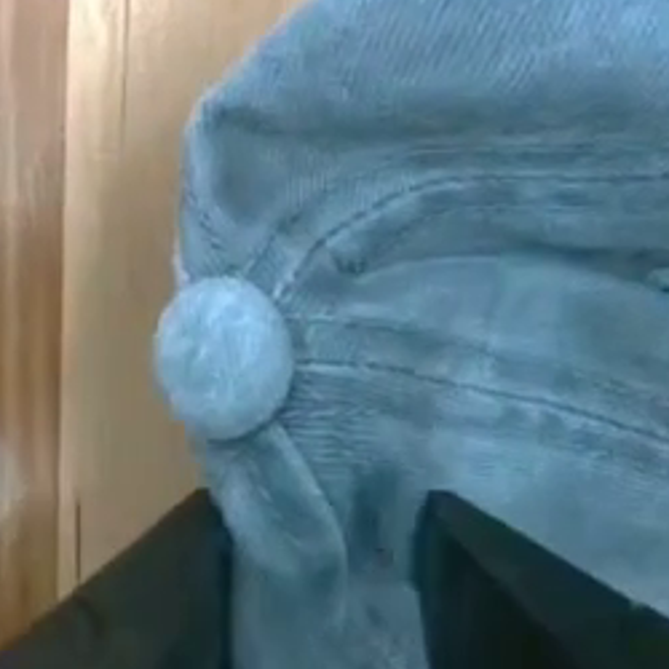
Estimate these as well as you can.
In this image, the depth of the top button is roughly 9 cm.
From the top button seen at column 220, row 354 to the crown cloth seen at column 325, row 608 it is 3 cm.
